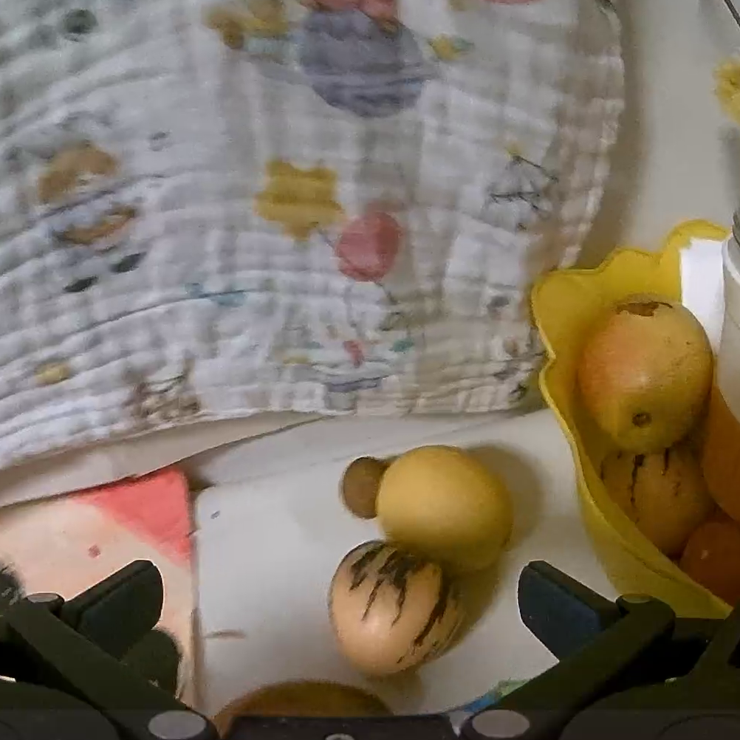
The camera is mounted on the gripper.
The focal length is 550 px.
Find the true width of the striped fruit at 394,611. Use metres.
0.048 metres
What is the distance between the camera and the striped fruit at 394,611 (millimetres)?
190 millimetres
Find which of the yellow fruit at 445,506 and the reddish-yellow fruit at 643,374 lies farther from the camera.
the yellow fruit
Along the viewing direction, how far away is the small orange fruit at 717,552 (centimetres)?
16.2 centimetres
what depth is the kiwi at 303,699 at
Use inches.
6.9 inches
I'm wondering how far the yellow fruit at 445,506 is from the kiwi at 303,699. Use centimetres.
9.0 centimetres
